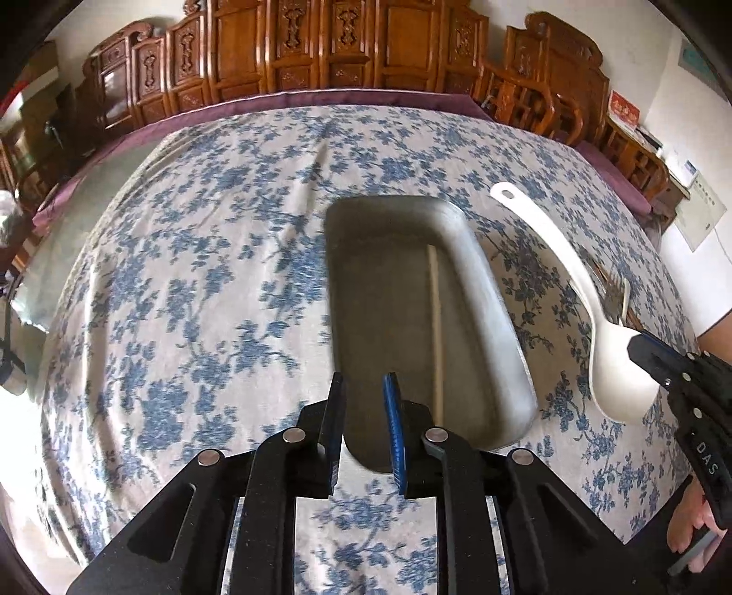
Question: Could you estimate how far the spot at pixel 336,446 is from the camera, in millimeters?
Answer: 78

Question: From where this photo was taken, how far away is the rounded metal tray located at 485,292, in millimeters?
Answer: 201

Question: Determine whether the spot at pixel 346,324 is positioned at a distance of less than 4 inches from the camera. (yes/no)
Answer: No

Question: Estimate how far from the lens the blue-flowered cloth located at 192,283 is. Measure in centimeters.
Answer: 23.6

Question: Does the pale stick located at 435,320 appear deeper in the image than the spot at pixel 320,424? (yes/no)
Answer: Yes

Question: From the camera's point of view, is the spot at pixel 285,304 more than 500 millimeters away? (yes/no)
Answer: No

